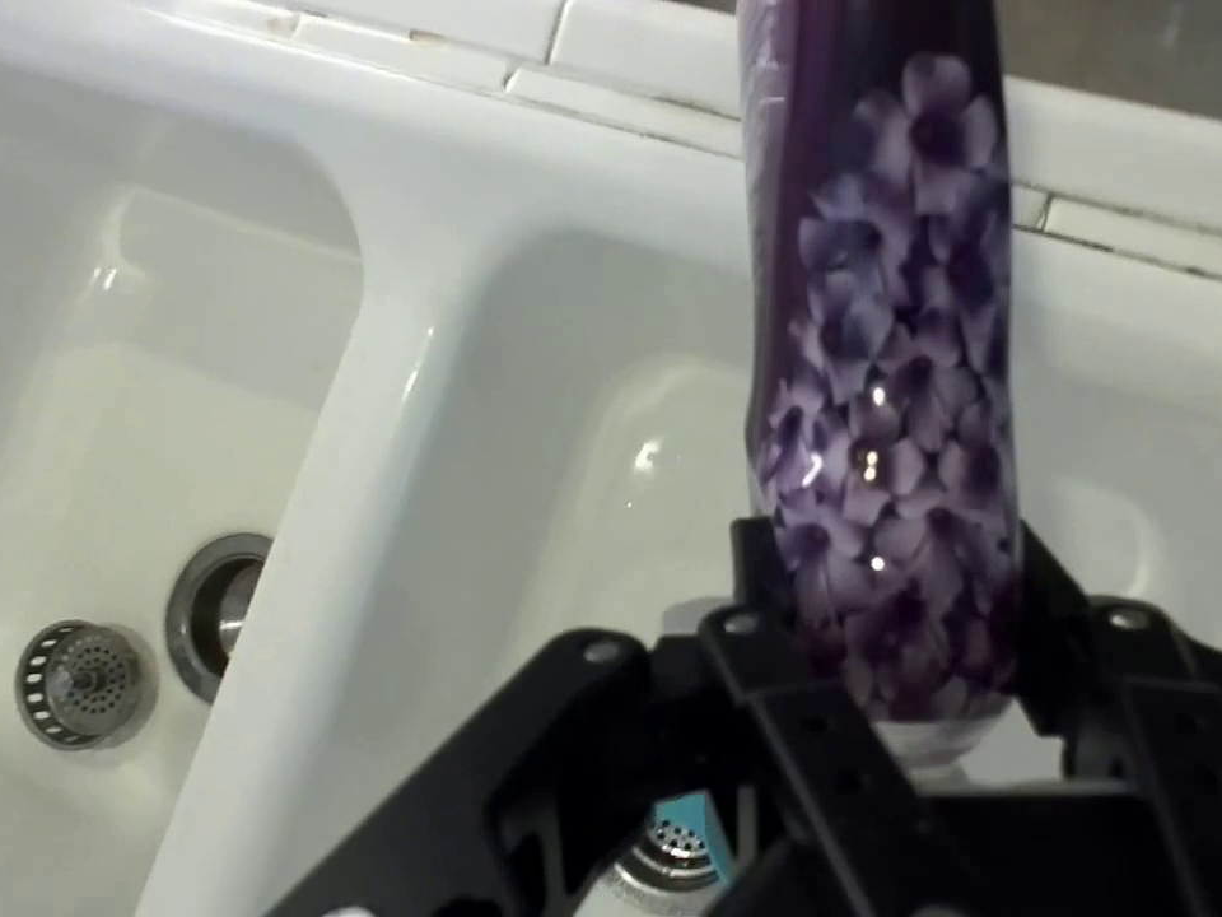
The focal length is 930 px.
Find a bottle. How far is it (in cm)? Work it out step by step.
Location: (889, 319)
Edges: (752, 386), (1008, 379)
Apparent span = sqrt((1008 - 752)^2 + (386 - 379)^2) = 256 px
True span ≈ 4.0 cm
Depth = focal length * true span / apparent span = 930 * 4.0 / 256 = 14.5 cm
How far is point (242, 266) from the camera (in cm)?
63.6
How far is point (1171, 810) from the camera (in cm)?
8.3
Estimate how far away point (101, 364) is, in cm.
66.0
